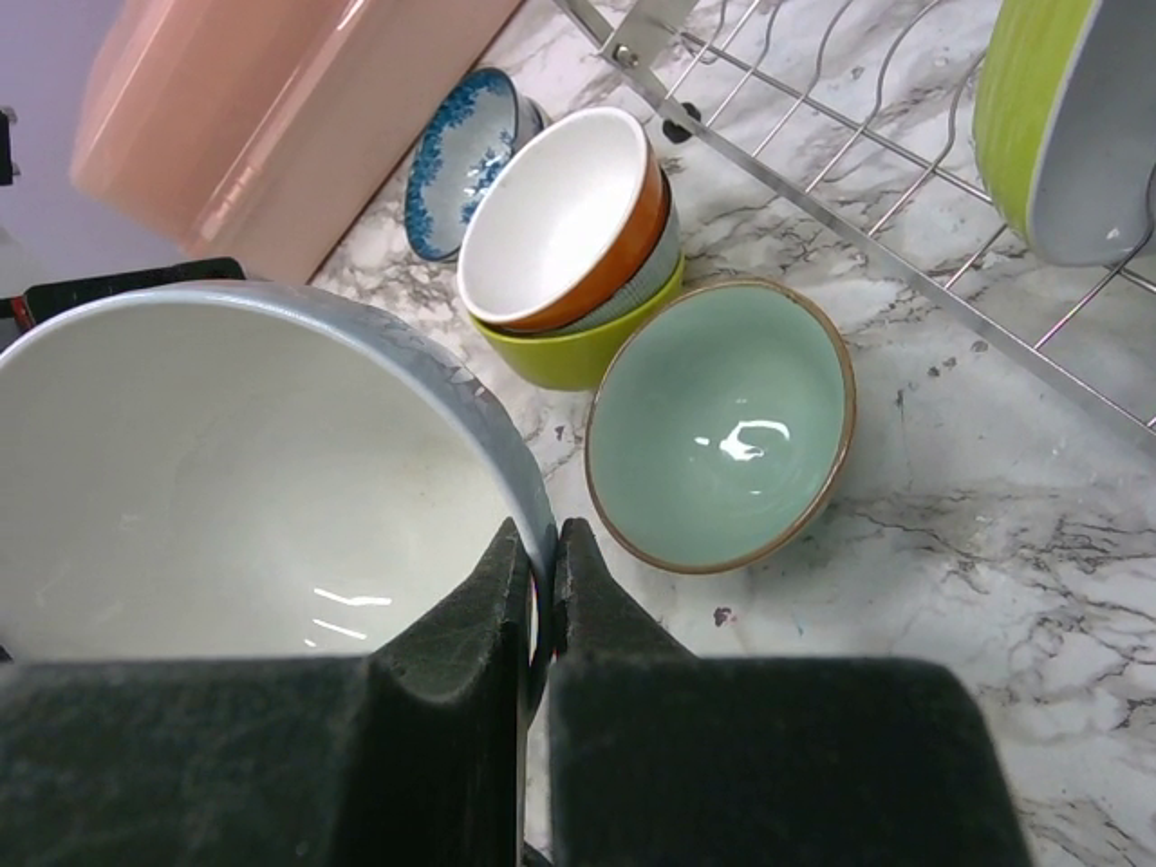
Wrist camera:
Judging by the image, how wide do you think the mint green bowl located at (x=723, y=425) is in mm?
Around 118 millimetres.

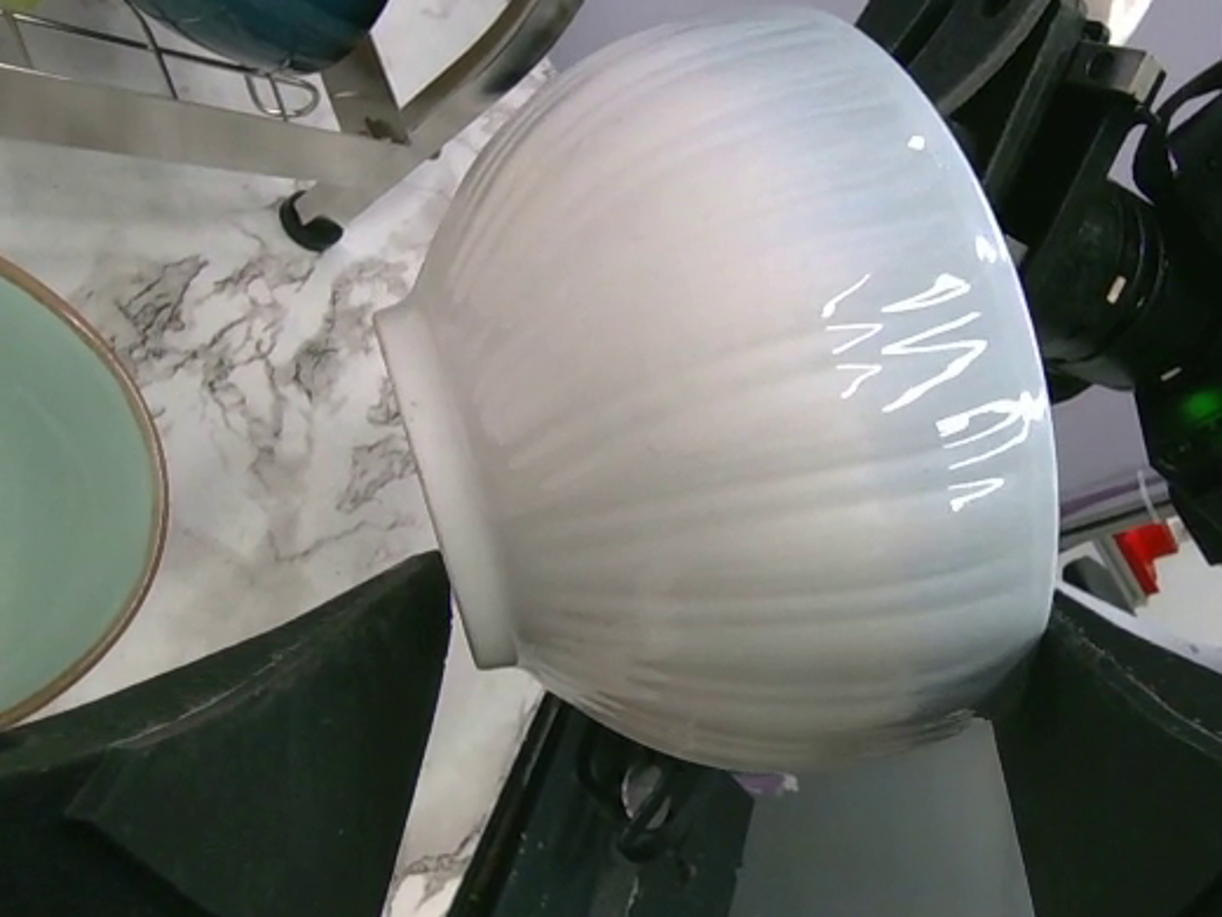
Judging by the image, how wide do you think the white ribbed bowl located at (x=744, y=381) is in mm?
Around 73 millimetres.

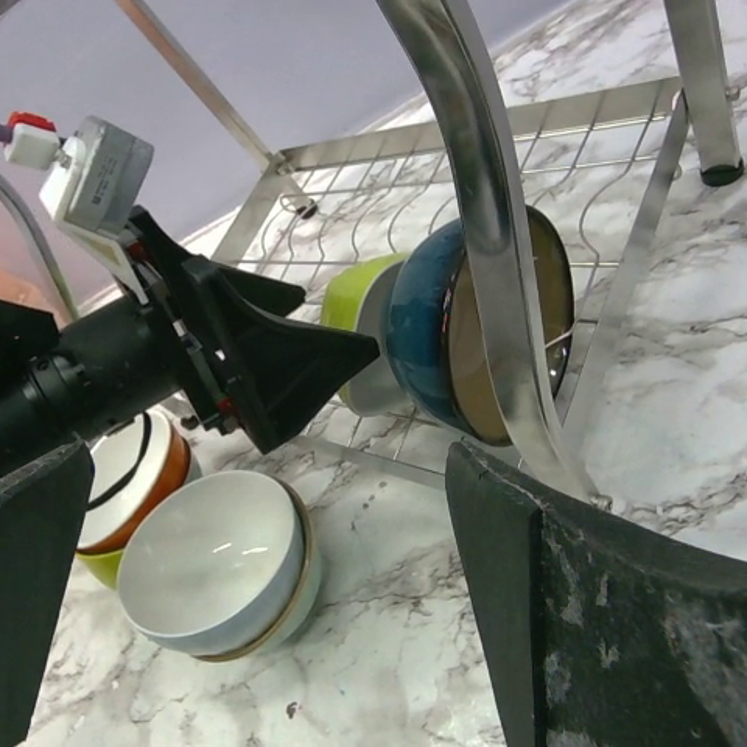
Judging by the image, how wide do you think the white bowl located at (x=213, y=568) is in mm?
Around 125 millimetres.

